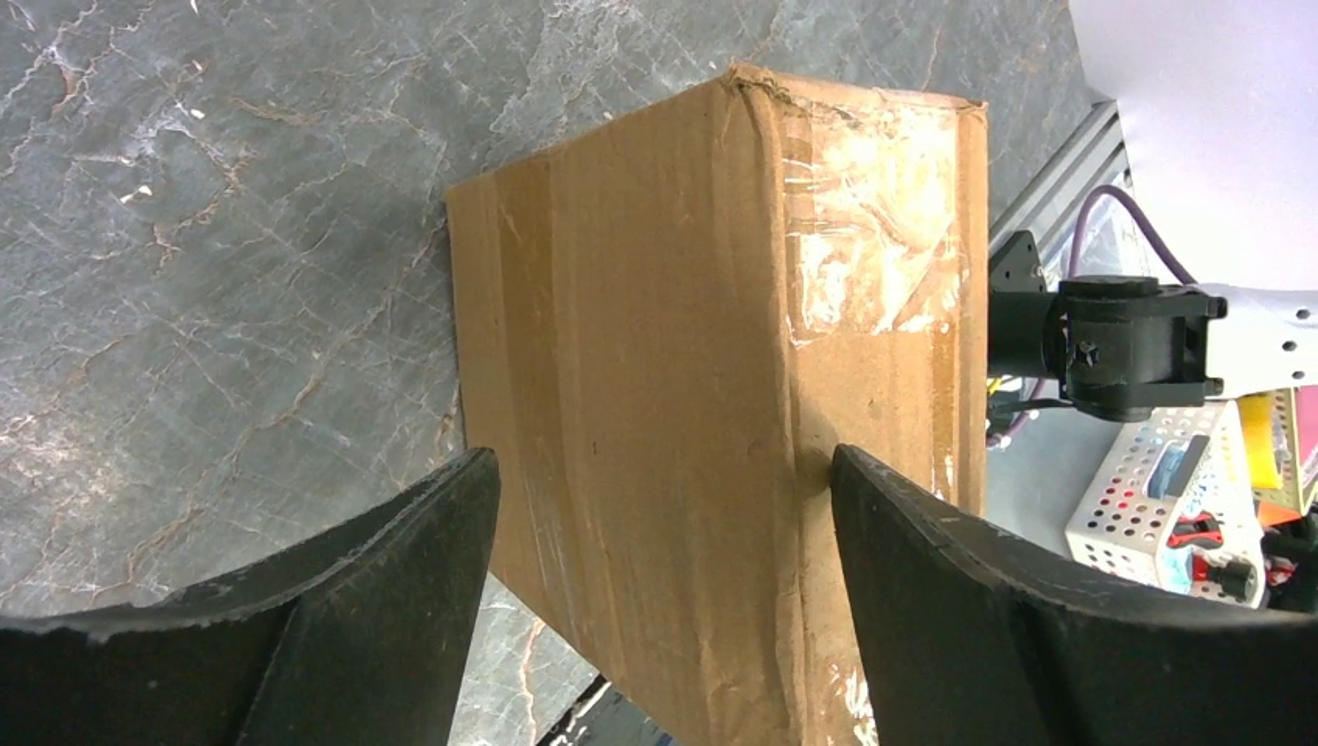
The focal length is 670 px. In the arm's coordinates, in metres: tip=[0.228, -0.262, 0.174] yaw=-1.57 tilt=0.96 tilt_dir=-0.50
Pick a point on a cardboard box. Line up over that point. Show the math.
Cardboard box: pixel (720, 272)
Going straight down, the gripper lands at: (586, 437)
Offset right in the image: about 0.005 m
Offset up in the image: about 0.040 m
Image right, in the arm's axes = (cos(yaw), sin(yaw)) = (cos(-1.57), sin(-1.57)) = (0.001, -1.000)
Image up, in the arm's axes = (-sin(yaw), cos(yaw)) = (1.000, 0.001)
Move = offset right * image right + offset up * image up = 0.005 * (0.001, -1.000) + 0.040 * (1.000, 0.001) = (0.040, -0.005) m
Goal = tip + move = (0.228, -0.262) + (0.040, -0.005) = (0.268, -0.267) m
Length of the move = sqrt(0.040^2 + (-0.005)^2) = 0.040 m
Lined up before moving (within 0.02 m)? 0.040 >= 0.02, so no
